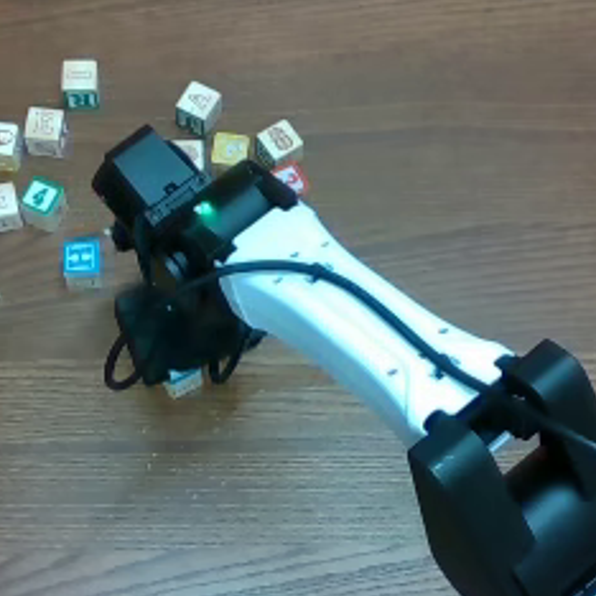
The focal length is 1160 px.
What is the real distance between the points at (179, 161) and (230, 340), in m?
0.156
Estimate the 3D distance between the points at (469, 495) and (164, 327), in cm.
34.6
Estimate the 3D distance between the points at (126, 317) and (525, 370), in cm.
36.0
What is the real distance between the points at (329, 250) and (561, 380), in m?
0.151
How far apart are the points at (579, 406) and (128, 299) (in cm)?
38.2
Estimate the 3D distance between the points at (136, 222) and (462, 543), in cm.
32.1
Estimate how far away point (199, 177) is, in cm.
73.3
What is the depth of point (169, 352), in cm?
82.8
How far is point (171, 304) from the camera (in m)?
0.785
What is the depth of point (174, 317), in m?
0.794
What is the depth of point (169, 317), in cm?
80.2
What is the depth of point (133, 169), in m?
0.729
